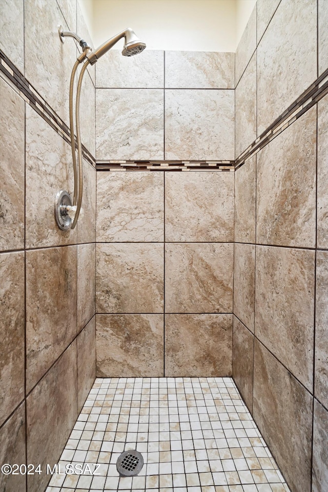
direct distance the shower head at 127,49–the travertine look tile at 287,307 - 109 cm
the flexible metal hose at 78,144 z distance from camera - 102 cm
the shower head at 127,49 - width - 8 cm
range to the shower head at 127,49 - 105 cm
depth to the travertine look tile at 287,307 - 97 cm
